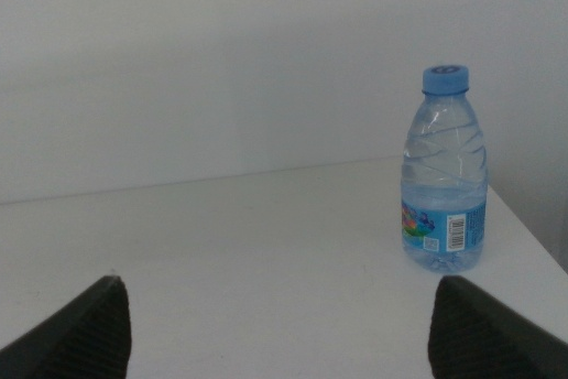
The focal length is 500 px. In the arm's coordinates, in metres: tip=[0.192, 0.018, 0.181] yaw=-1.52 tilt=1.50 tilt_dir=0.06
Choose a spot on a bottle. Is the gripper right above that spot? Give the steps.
Bottle: pixel (444, 170)
Spot straight below the gripper: below the picture
Gap right in the picture ≈ 0.126 m
Gap up in the picture ≈ 0.254 m
Picture right, in the arm's axes = (cos(yaw), sin(yaw)) = (cos(-1.52), sin(-1.52)) = (0.051, -0.999)
Picture up, in the arm's axes = (-sin(yaw), cos(yaw)) = (0.999, 0.051)
Move = gap right * picture right + gap up * picture up = 0.126 * (0.051, -0.999) + 0.254 * (0.999, 0.051) = (0.260, -0.113) m
Goal = tip + move = (0.192, 0.018) + (0.260, -0.113) = (0.452, -0.095) m
Length of the move = sqrt(0.260^2 + (-0.113)^2) = 0.283 m
Lined up (within 0.02 m)? 0.283 >= 0.02, so no
